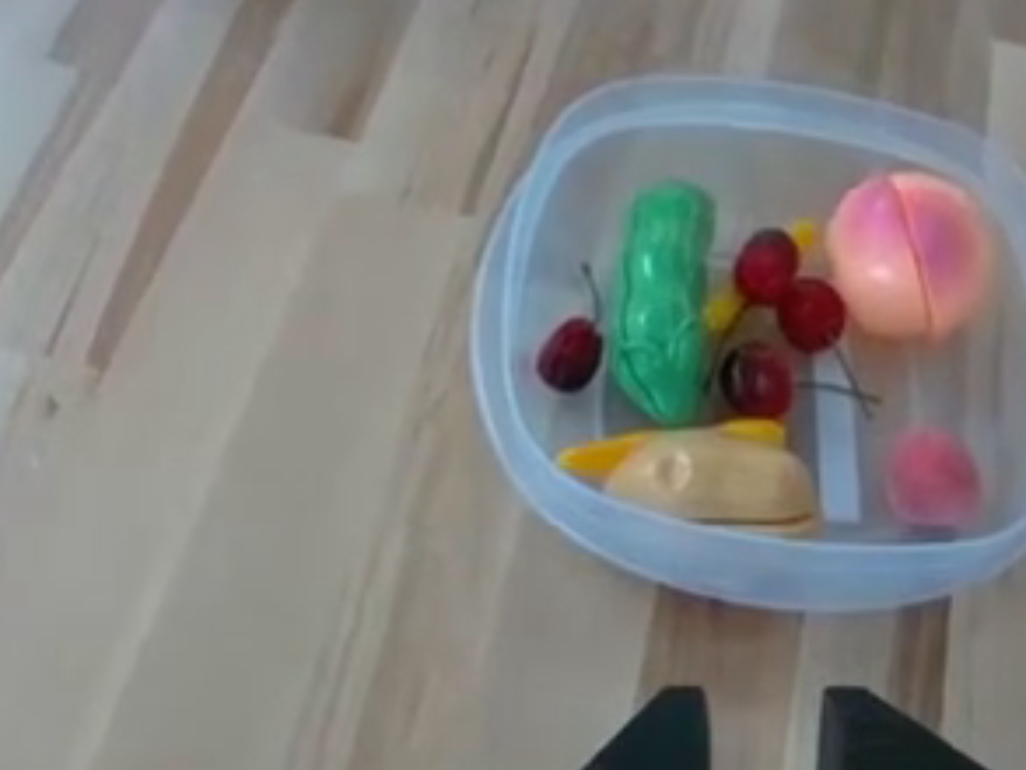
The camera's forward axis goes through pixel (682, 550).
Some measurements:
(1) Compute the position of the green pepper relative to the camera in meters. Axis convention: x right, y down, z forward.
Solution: -0.006, -0.059, 0.330
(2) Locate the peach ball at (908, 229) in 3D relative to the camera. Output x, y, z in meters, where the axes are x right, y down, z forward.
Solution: 0.068, -0.097, 0.341
